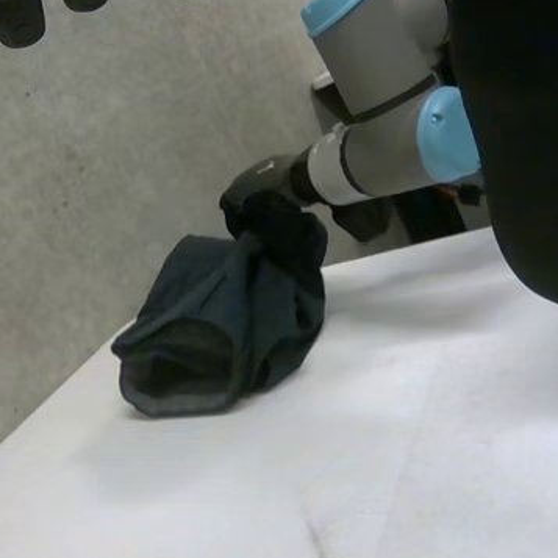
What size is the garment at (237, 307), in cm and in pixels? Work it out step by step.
True size ≈ 23.9 cm
Endpoints: (167, 417), (299, 210)
Apparent size = sqrt((299 - 167)^2 + (417 - 210)^2) = 246 px
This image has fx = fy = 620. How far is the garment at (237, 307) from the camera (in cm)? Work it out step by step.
Distance = focal length * true size / apparent size = 620 * 23.9 / 246 = 60.2 cm
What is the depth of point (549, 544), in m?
0.29
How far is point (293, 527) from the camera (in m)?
0.38
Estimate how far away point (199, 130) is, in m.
1.26
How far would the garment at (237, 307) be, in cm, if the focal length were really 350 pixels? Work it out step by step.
Distance = focal length * true size / apparent size = 350 * 23.9 / 246 = 34.0 cm
